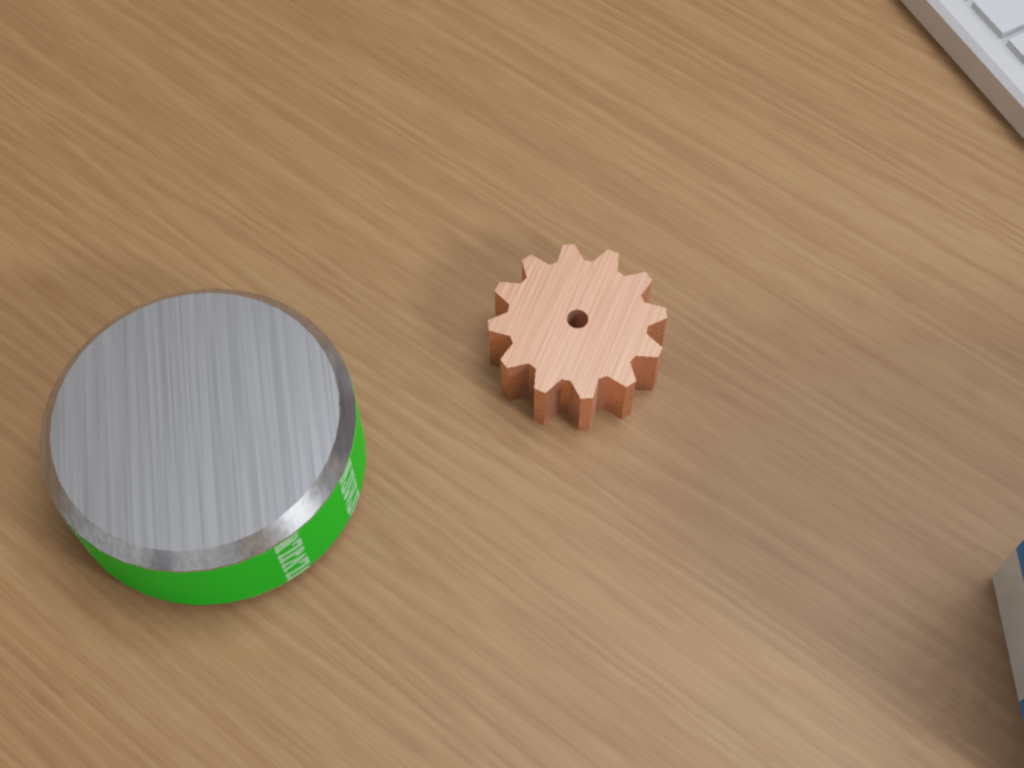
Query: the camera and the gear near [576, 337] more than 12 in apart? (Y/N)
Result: Y
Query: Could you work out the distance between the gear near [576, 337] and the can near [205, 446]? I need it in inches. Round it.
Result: 4 in
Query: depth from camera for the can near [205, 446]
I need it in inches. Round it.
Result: Maybe 14 in.
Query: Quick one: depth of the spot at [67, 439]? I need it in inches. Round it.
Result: Looks like 14 in.
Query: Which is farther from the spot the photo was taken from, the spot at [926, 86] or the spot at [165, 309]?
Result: It's the spot at [926, 86].
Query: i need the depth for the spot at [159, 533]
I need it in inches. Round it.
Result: Somewhere near 14 in.
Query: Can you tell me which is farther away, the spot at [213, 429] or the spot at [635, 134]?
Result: The spot at [635, 134] is farther.
